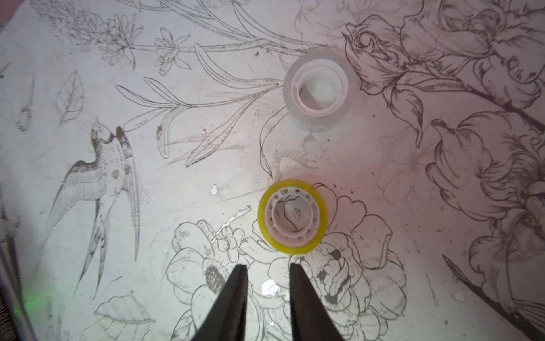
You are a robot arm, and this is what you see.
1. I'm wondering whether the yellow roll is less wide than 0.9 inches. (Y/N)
N
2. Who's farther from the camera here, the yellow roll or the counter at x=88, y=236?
the counter
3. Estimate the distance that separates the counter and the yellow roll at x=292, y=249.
roughly 7.2 inches
